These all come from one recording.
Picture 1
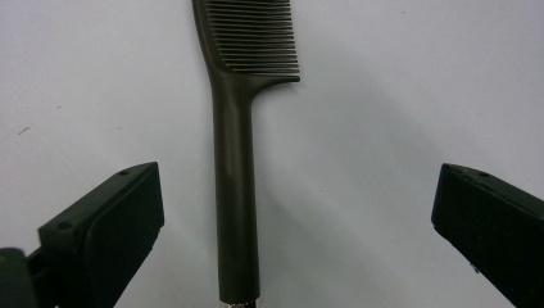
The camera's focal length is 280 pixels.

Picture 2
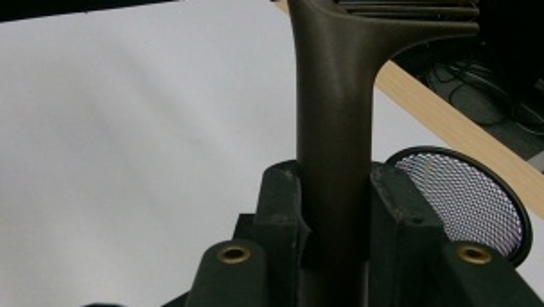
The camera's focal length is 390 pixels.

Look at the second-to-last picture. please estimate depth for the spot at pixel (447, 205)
Depth: 8.5 cm.
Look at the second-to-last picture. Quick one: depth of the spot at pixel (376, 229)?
Close to 15.3 cm.
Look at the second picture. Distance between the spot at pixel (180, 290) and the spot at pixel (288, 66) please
About 29.5 cm, straight-line.
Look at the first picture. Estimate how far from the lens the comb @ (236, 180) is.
Roughly 12.9 cm from the viewpoint.
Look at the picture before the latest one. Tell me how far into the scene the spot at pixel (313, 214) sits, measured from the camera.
15.0 cm, roughly.
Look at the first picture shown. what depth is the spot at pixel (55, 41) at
It's roughly 13.9 cm from the lens.
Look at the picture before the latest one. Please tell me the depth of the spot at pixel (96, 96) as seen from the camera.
Somewhere near 14.0 cm.
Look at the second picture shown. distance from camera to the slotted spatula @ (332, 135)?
It's about 7.8 cm away.
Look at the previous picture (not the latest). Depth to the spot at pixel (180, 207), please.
The depth is 14.2 cm.
